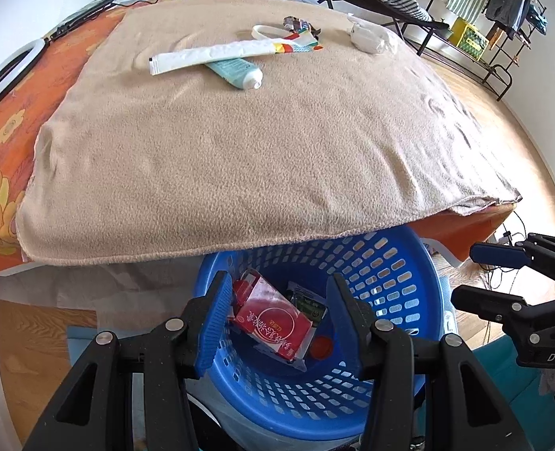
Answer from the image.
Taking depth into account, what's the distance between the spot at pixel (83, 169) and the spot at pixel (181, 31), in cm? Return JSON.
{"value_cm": 25.6}
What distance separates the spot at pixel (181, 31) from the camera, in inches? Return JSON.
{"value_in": 9.8}
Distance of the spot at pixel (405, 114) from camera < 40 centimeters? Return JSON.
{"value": true}
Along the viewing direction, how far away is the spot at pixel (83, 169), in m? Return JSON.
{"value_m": 0.144}
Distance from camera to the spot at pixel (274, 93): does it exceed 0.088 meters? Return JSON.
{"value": true}
